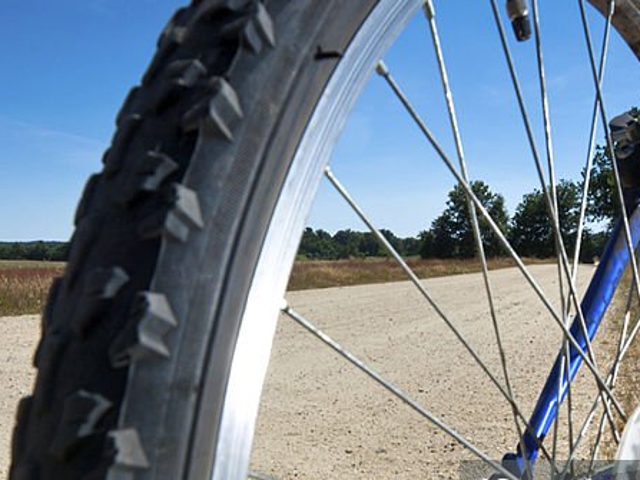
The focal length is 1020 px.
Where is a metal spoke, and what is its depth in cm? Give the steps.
Pixel: (473, 211)
Endpoints: (428, 0), (520, 440)
Size in the image = √((520 − 428)² + (440 − 0)²) = 450 px
Actual size ≈ 20.0 cm
Distance = focal length × actual size ÷ size in the image = 1020 × 20.0 ÷ 450 = 45.3 cm
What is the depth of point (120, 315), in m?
0.31
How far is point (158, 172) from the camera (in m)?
0.32
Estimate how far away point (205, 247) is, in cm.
32.0
